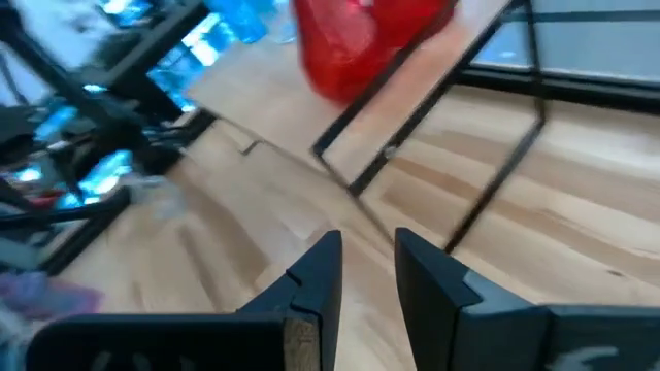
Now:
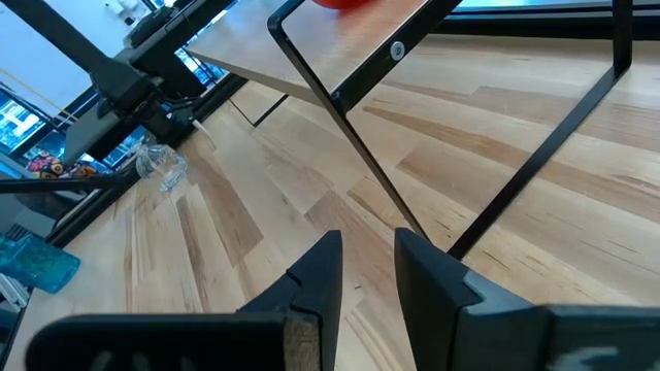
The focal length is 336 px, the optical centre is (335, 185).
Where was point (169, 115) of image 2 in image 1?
[154, 144]
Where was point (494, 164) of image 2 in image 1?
[454, 197]
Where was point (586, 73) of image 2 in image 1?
[518, 123]
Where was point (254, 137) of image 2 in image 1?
[245, 166]
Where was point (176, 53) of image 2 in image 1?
[148, 74]
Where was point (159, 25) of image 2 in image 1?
[129, 46]
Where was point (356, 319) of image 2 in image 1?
[359, 326]
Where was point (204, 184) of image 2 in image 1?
[203, 212]
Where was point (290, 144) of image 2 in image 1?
[282, 175]
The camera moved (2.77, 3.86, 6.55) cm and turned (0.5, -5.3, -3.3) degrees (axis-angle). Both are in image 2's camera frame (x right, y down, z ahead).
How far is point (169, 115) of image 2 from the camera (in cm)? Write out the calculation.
Match in image 1: (154, 144)
Lens distortion: small
Without the rotation = (154, 144) rotated by (-0.5, 5.3, 3.3) degrees = (195, 140)
Disparity in x = 195 - 169 = 26 px
Pixels from centre = 195 - 335 = -140 px
Depth = (focal length · move right - pixels from centre · move ahead) / disparity = (336 · 2.77 - (-140) · 6.55) / 26 = (930.72 - (-917)) / 26 = 1847.72 / 26 = 71.1 cm
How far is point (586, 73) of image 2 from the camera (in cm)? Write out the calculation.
Match in image 1: (518, 123)
Lens distortion: small
Without the rotation = (518, 123) rotated by (-0.5, 5.3, 3.3) degrees = (564, 135)
Disparity in y = 135 - 73 = 62 px
Pixels from centre = 135 - 185 = -50 px
Depth = (focal length · move down - pixels from centre · move ahead) / disparity = (336 · 3.86 - (-50) · 6.55) / 62 = (1296.96 - (-327.5)) / 62 = 1624.46 / 62 = 26.2 cm
